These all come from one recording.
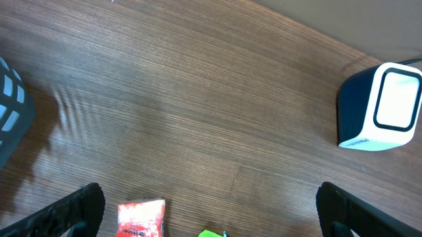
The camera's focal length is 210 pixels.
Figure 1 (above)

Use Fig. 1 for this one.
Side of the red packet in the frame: left.
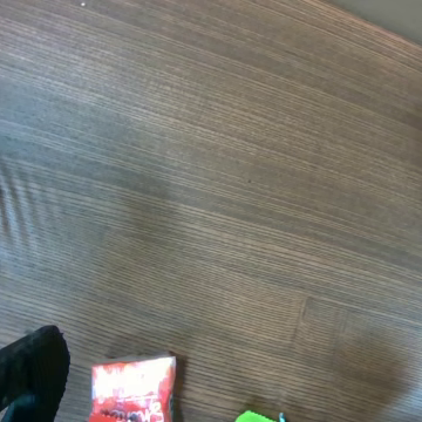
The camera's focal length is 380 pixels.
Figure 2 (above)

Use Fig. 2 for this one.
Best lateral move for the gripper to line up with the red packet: left.
